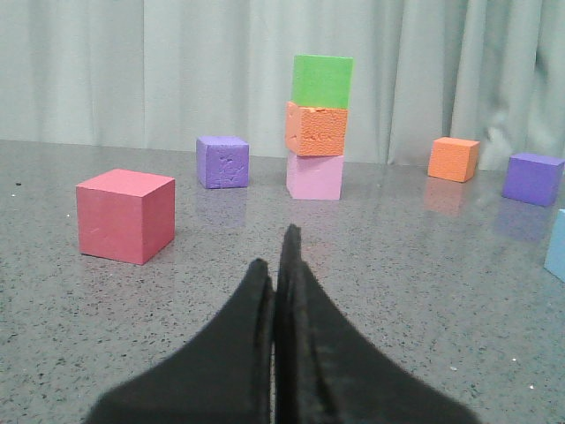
How wide do my fingers need to spread to hold the green cube seen at (320, 77)?
2.7 inches
What does the orange cube seen at (454, 156) measure across?
3.0 inches
Estimate depth: the pink cube seen at (124, 207).
13.8 inches
What distance is the green cube seen at (320, 77) from the camera at?
20.3 inches
